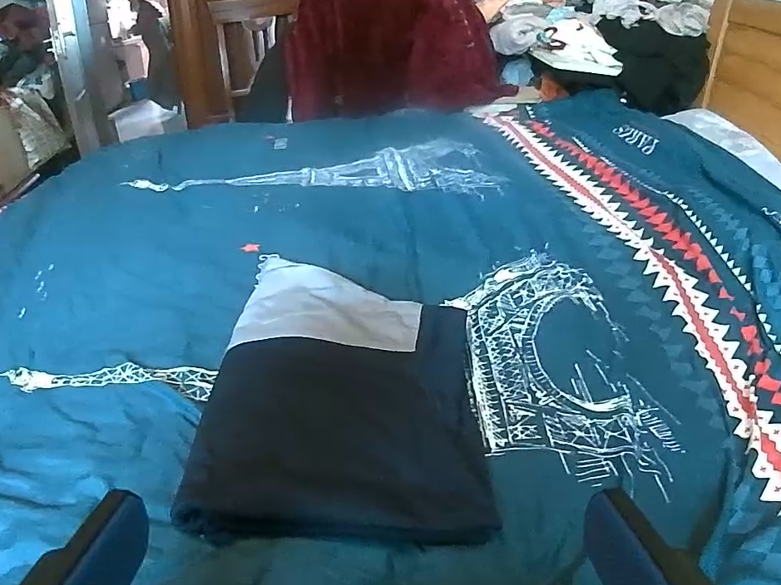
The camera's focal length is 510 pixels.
depth check: moving the dark red throw near x=387, y=45 to the folded garment near x=337, y=444, does it go closer to the camera or farther from it?
=> closer
On screen, must the folded garment near x=337, y=444 move down or up to reach the dark red throw near x=387, y=45?
=> up
Is the folded garment near x=337, y=444 narrow enough to go between the gripper's fingers at their full opening of 0.6 m?
=> yes
